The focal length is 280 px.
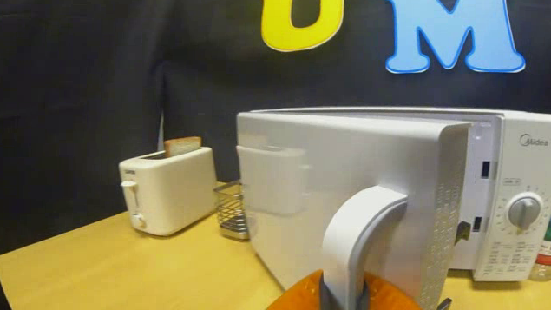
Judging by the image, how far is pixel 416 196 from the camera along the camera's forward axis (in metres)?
0.109

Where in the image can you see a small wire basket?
(231, 209)

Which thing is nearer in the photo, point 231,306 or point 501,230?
point 501,230

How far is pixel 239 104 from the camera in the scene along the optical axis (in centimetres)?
88.7

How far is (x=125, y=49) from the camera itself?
0.894 meters

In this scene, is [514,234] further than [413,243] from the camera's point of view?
Yes

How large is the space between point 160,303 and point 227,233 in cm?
21.7

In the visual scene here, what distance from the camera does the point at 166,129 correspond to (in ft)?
3.581

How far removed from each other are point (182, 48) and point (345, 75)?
2.217 ft

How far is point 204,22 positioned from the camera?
93.9cm

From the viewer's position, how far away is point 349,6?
2.147 ft

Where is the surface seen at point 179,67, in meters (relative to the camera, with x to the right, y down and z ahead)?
(-0.388, -0.379, 1.014)

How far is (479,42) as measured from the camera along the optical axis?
47.8cm

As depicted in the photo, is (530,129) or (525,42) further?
(525,42)

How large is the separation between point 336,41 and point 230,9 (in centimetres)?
44.6

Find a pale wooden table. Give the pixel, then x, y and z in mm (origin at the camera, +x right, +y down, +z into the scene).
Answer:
[128, 306], at (-218, 226, 296)

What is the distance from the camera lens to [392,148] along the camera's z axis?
11.7cm

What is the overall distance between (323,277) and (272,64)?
30.69 inches

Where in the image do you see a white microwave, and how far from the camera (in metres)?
(520, 185), 0.202 metres

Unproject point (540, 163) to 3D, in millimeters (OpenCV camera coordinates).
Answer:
(250, 8, 186)

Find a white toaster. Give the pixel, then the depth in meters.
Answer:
(167, 189), 0.529 meters
